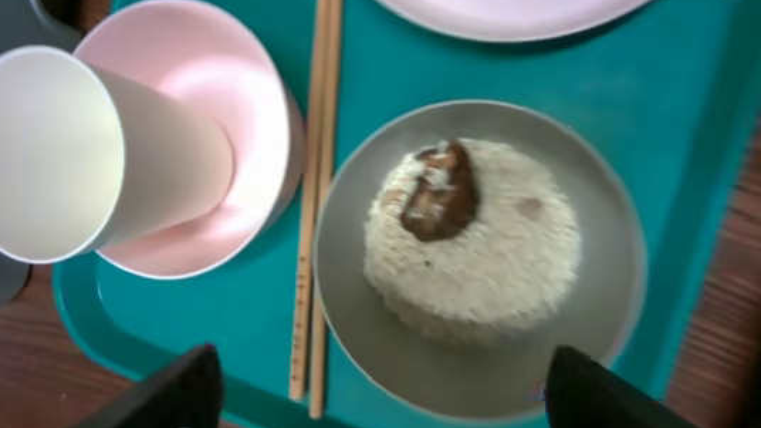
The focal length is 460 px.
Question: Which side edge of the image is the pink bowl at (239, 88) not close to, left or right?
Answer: Right.

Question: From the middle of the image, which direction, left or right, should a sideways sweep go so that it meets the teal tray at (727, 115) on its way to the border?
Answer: Right.

